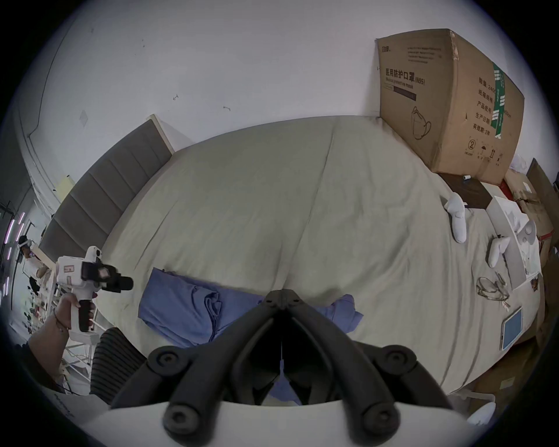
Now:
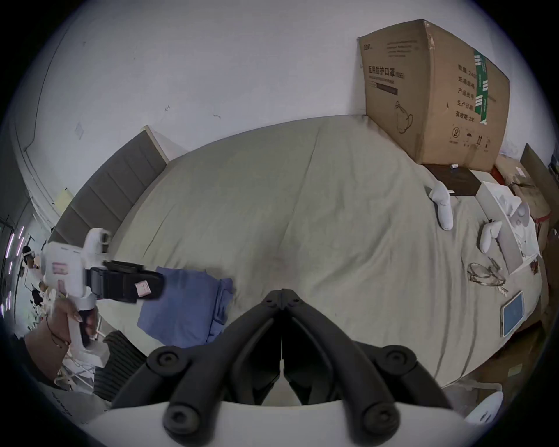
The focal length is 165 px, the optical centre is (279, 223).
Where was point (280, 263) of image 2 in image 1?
[296, 269]
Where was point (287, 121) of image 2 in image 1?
[299, 118]
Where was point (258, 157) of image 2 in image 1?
[269, 153]
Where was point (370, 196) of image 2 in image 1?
[388, 203]
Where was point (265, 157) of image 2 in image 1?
[277, 154]
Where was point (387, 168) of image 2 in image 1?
[403, 175]
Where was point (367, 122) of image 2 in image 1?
[382, 125]
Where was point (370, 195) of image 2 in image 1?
[388, 202]
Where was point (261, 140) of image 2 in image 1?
[273, 136]
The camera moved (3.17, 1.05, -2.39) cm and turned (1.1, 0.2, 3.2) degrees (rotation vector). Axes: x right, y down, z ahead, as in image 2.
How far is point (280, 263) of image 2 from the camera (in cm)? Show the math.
Match in image 1: (296, 269)
Lens distortion: small
Corrected for the turn = (296, 269) rotated by (-1.1, -0.2, -3.2) degrees = (298, 271)
Parallax in x = 298 - 280 = 18 px
Pixels from centre = 298 - 279 = 19 px
Depth = (focal length * move right - pixels from centre * move ahead) / parallax = (165 * 3.17 - 19 * (-2.39)) / 18 = (523.05 - (-45.41)) / 18 = 568.46 / 18 = 31.6 cm
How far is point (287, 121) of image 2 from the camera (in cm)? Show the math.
Match in image 1: (299, 118)
Lens distortion: too large to triangulate
Depth ≈ 89.0 cm
